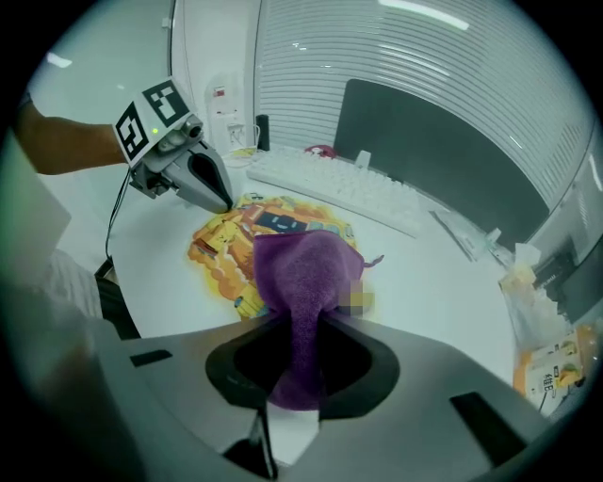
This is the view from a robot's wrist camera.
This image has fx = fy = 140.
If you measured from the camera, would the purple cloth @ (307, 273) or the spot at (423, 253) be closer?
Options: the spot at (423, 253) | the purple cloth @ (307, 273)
the purple cloth @ (307, 273)
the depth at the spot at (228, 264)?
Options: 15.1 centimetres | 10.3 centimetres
15.1 centimetres
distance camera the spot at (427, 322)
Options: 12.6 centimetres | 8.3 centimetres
12.6 centimetres
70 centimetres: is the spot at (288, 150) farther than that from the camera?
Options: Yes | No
No
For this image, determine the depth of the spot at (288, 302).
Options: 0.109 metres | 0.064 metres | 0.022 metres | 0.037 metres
0.109 metres
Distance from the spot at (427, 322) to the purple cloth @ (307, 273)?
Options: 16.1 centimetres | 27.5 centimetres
16.1 centimetres
